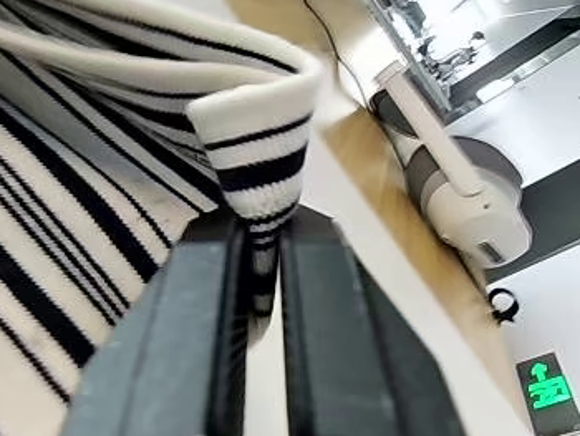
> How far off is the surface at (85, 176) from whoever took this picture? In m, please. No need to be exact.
0.13m or so.
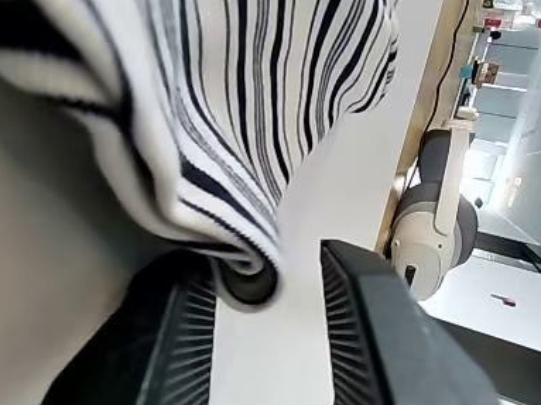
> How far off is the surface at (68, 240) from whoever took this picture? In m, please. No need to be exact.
0.07m or so.
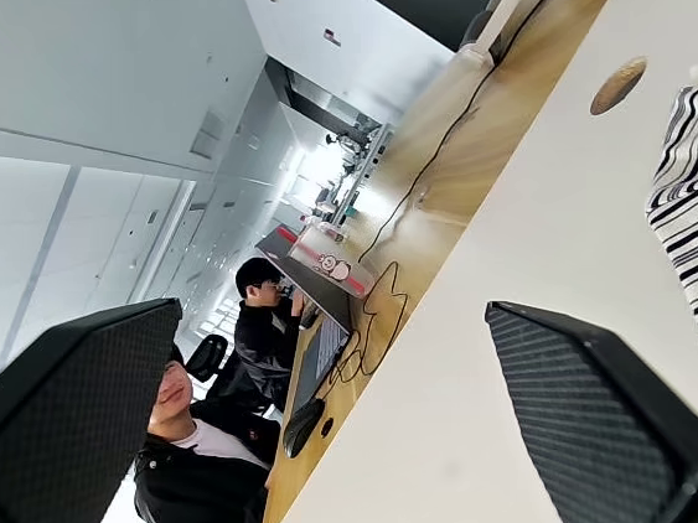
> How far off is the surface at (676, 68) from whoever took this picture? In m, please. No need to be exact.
0.27m or so.
